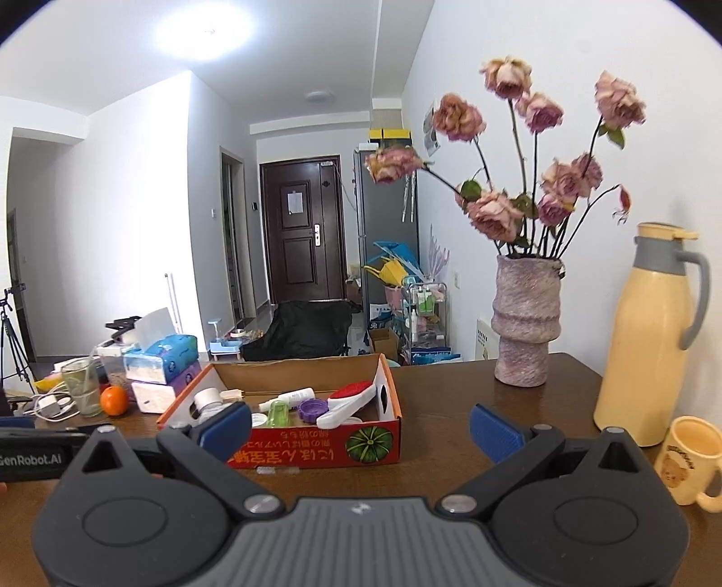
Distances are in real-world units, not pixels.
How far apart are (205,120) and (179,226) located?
46.93 inches

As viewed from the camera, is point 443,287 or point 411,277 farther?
point 411,277

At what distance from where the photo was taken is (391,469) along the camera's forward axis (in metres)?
0.40

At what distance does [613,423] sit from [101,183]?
3.81 metres

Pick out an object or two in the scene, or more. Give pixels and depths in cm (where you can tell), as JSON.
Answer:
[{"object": "mug", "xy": [688, 465]}, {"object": "yellow thermos", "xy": [650, 334], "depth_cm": 32.1}]

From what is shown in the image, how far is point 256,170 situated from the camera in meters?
4.36

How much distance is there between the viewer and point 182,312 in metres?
2.69

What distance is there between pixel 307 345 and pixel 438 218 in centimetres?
128.2

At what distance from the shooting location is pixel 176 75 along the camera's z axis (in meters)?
2.07

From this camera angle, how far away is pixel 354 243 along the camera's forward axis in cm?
472.0

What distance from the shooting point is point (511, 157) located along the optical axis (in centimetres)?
103.2

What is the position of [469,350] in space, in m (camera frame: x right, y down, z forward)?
(0.573, 0.133, 1.751)

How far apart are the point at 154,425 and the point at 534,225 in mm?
741

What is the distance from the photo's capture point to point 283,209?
4.56m

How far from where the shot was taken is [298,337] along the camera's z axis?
1.88m

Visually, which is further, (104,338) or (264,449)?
(104,338)

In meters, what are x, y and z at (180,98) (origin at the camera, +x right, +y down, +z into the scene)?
(-1.632, -2.026, 2.151)

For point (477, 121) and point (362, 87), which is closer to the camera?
point (477, 121)
